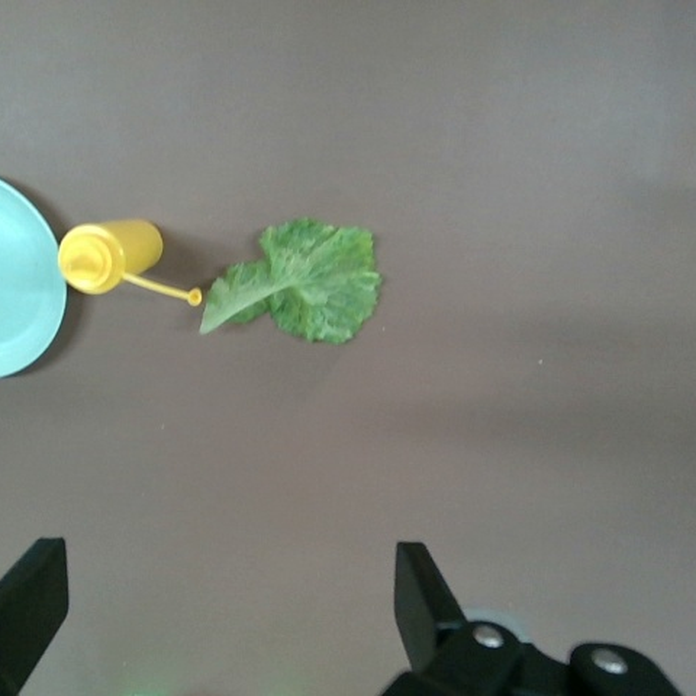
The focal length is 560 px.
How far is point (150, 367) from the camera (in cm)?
56.3
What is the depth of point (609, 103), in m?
0.48
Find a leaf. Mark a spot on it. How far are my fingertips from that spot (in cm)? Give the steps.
Where the fingertips would meet: pixel (236, 554), depth ≈ 16.4 cm
Leaf: pixel (316, 282), depth ≈ 51.5 cm
Forward = object depth - fingertip depth = 51.5 - 16.4 = 35.1 cm
Right of the fingertips ≈ 5.1 cm
Down from the fingertips ≈ -12.2 cm
Total distance = sqrt(forward^2 + right^2 + down^2) = sqrt(35.1^2 + 5.1^2 + (-12.2)^2) = 37.5 cm
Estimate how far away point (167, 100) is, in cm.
49.5
